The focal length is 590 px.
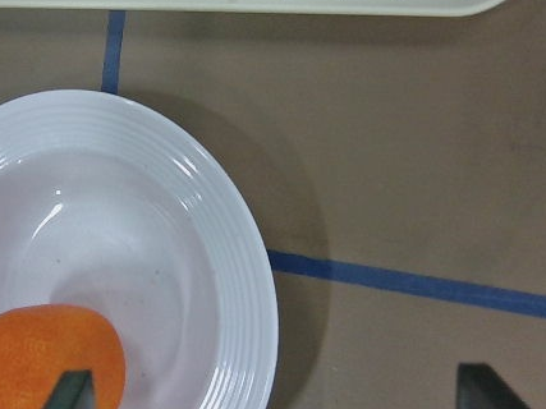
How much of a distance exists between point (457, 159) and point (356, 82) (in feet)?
0.192

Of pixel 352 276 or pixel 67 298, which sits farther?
pixel 67 298

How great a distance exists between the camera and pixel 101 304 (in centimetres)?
32.3

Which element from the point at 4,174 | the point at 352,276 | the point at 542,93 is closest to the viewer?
the point at 542,93

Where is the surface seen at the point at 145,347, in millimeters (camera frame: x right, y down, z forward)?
(-68, 76, 318)

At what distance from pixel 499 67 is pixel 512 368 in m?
0.134

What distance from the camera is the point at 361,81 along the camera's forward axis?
28.6cm

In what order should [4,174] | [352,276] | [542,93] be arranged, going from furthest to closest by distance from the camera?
[4,174] → [352,276] → [542,93]

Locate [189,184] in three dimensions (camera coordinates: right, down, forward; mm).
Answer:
(-39, -9, 280)

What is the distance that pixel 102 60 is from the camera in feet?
1.051

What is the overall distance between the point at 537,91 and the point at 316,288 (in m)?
0.134

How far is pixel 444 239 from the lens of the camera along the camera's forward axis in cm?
28.1

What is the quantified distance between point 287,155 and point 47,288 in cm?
15.4

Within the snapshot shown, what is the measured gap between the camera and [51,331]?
10.69 inches

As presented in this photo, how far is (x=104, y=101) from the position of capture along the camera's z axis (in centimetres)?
28.5

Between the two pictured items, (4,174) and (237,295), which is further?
(4,174)

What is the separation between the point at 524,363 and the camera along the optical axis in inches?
10.83

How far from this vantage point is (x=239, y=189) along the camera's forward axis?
11.96 inches

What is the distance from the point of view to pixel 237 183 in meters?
0.304

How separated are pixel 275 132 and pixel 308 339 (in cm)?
10.4

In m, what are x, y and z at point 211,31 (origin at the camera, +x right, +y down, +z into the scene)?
(-0.032, -0.090, 0.303)

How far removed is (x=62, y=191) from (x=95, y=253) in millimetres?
39

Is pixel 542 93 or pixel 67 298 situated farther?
pixel 67 298
